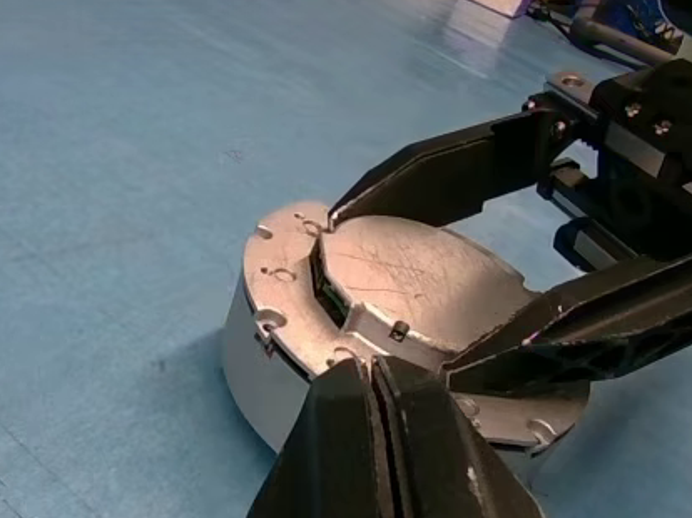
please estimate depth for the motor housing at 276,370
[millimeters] 145
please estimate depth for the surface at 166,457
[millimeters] 160
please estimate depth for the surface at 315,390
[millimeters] 85
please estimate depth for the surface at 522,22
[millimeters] 946
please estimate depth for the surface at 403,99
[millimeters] 470
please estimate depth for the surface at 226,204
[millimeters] 270
